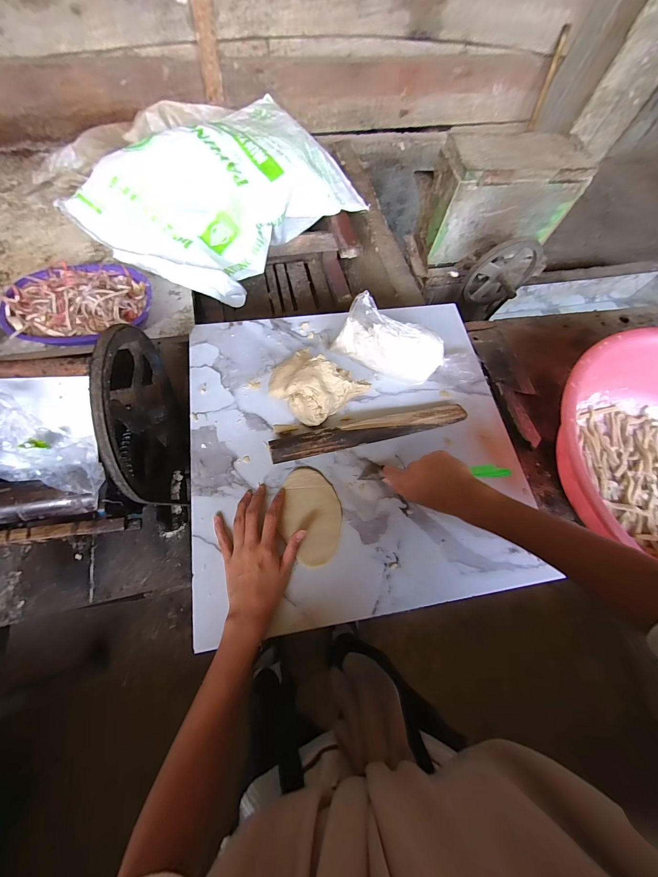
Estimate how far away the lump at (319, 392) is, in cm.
50.6
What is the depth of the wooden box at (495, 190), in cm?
84.5
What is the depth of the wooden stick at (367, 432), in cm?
49.7
